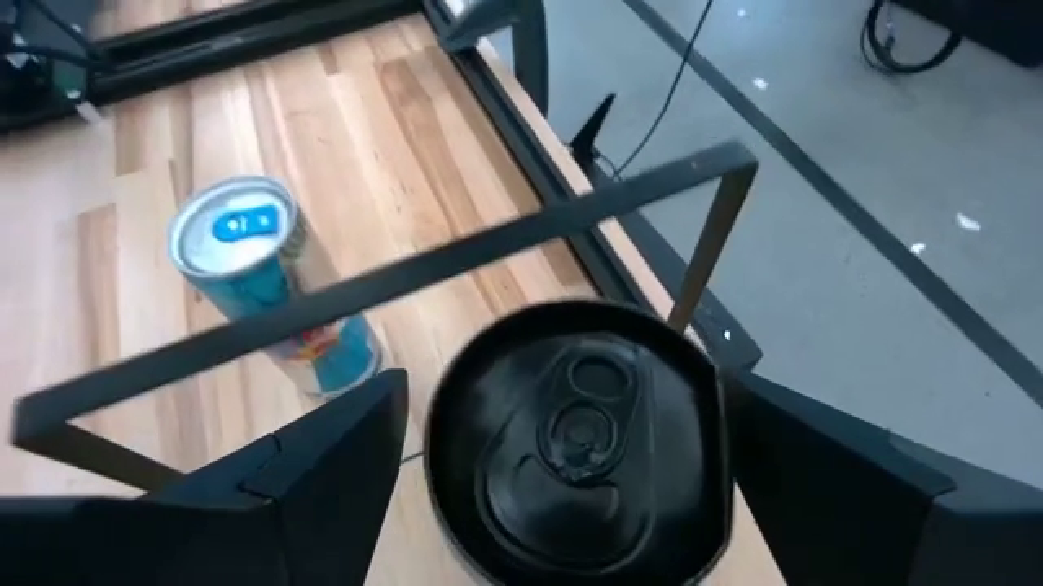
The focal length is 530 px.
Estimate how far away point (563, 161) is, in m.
0.385
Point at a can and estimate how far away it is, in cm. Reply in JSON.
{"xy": [248, 254], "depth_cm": 20.3}
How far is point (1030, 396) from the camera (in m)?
1.106
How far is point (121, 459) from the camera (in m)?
0.147
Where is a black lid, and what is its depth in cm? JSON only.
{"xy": [580, 481], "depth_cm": 9.0}
